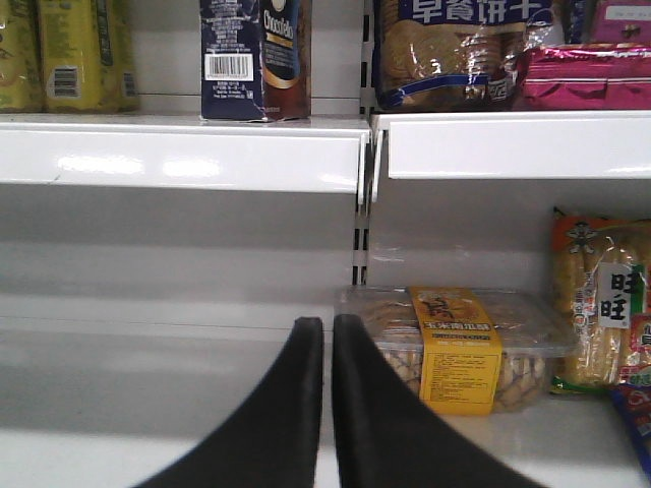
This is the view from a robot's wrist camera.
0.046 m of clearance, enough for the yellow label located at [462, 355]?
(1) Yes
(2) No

2

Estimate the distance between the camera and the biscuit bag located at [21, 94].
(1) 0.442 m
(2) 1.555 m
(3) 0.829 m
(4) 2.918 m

1

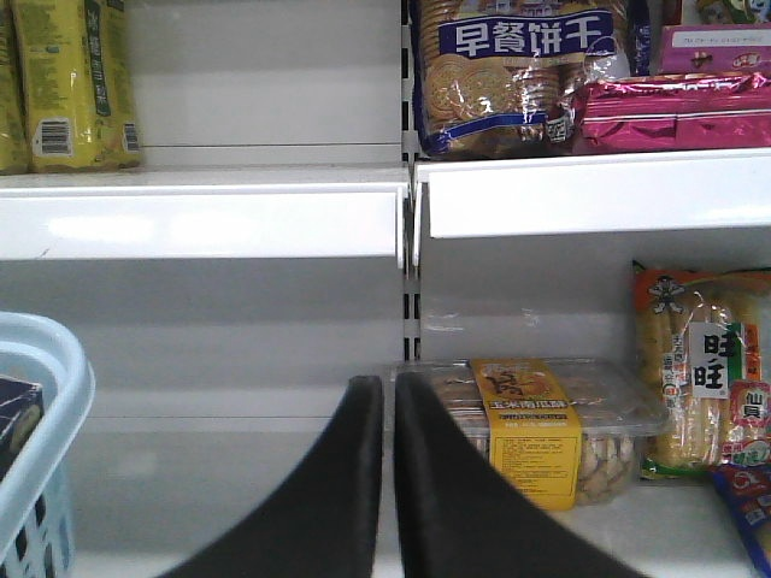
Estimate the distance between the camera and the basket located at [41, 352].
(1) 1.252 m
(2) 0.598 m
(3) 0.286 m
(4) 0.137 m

3

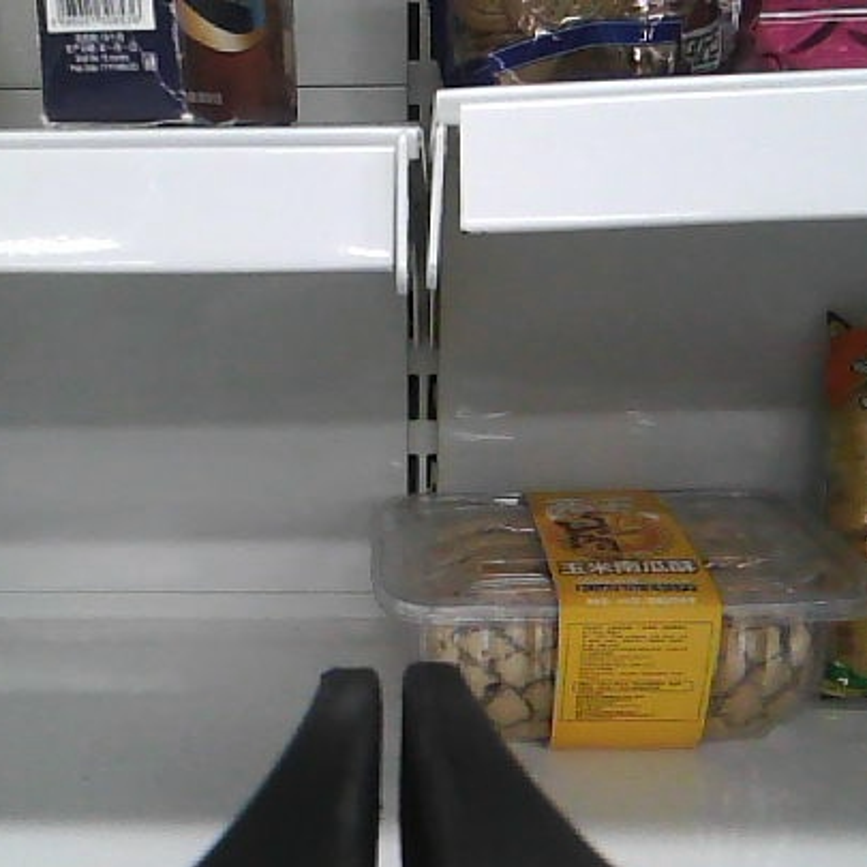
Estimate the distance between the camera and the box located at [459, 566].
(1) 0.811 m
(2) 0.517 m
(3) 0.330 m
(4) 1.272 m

2

